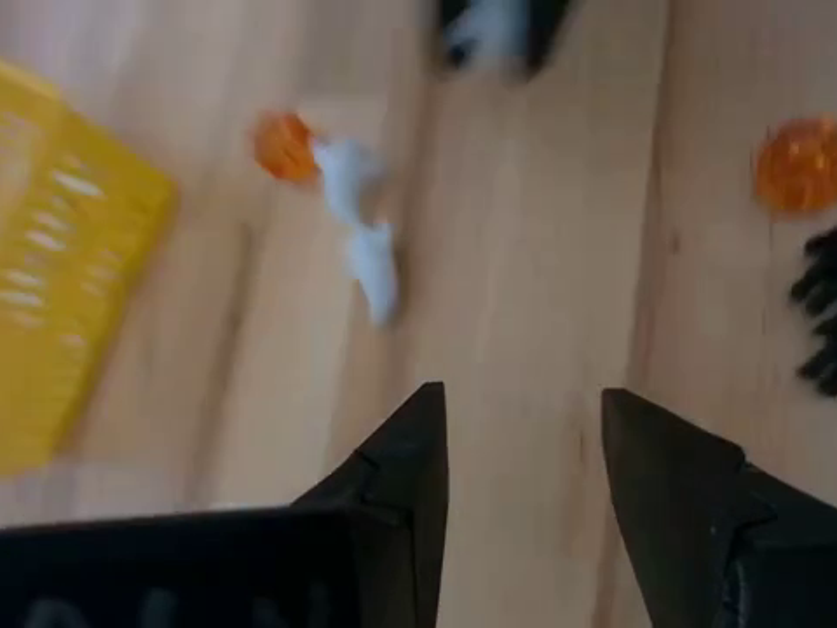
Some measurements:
**Question:** Suppose the gripper grabbed at its current spot and missed the orange pumpkin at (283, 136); from the camera's view, was the miss to the right or left of the orange pumpkin?
**Answer:** Right

**Question:** If only the left half of the picture were blacked out, would the orange pumpkin be mostly blacked out too?
**Answer:** Yes

